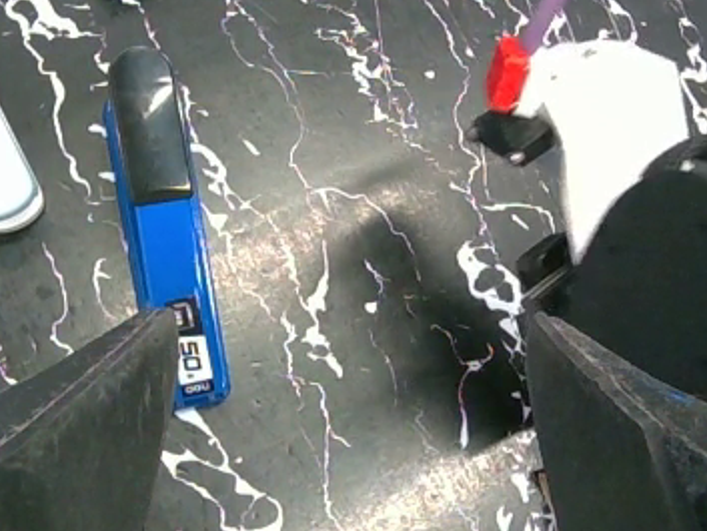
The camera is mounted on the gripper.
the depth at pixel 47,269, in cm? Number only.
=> 34.5
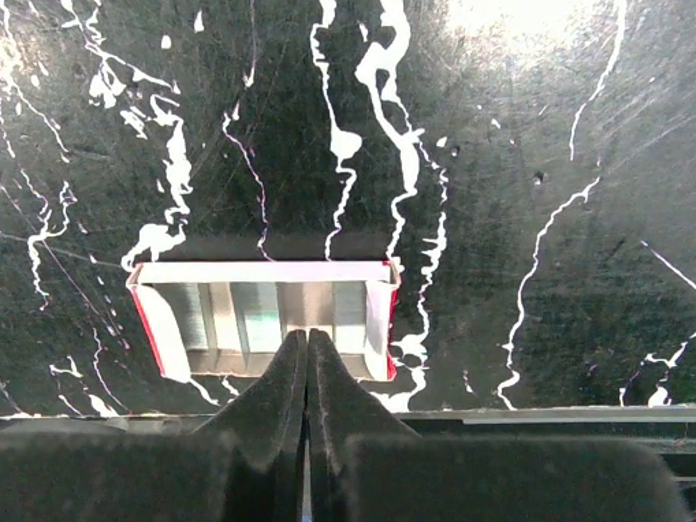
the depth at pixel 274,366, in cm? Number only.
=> 11.3
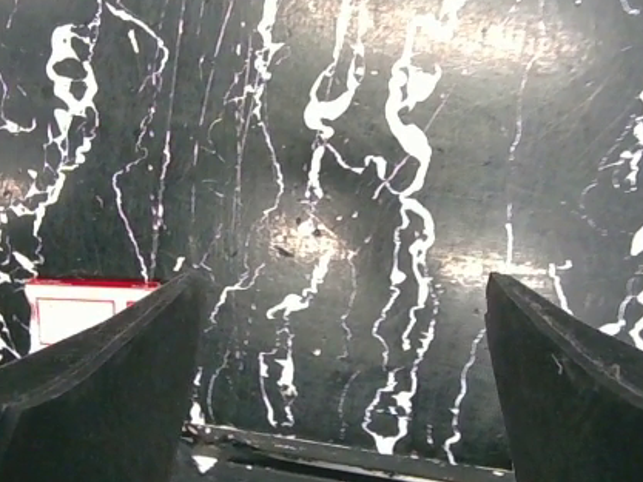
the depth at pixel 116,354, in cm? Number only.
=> 9.8
